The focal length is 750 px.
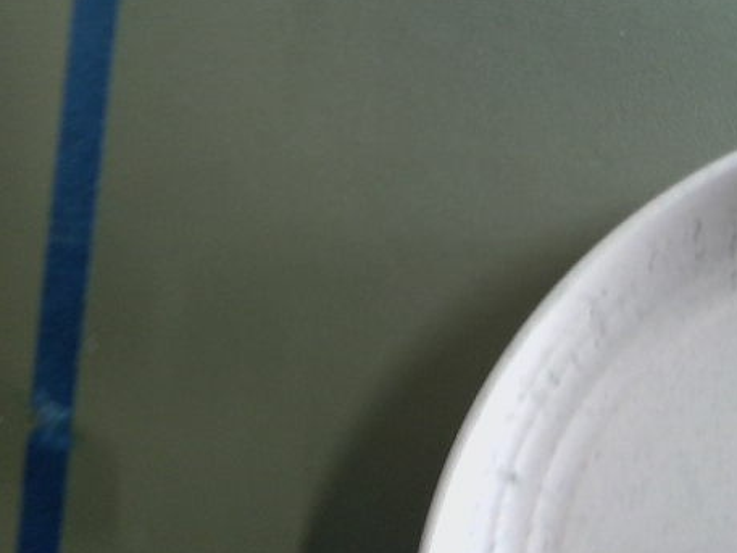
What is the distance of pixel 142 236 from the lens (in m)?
0.176

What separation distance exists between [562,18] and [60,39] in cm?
11.5

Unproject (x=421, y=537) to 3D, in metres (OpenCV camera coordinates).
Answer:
(0.013, 0.064, 0.184)

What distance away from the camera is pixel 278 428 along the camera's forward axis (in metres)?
0.180

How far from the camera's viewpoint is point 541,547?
0.567 feet

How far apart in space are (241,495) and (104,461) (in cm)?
3.3

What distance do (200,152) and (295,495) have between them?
0.084 metres

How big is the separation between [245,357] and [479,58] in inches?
3.52

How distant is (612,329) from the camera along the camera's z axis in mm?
167

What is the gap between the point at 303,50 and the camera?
0.173 metres

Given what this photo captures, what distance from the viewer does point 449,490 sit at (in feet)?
0.528

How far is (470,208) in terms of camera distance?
17.8 cm

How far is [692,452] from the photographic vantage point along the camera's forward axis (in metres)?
0.175

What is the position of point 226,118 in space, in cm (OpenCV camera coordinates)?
(-3.2, -3.6, 17.4)

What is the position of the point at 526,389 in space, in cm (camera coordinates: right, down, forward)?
(3.5, 2.5, 16.4)

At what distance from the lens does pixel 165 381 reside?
0.178 metres

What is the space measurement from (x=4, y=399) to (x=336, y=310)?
78mm
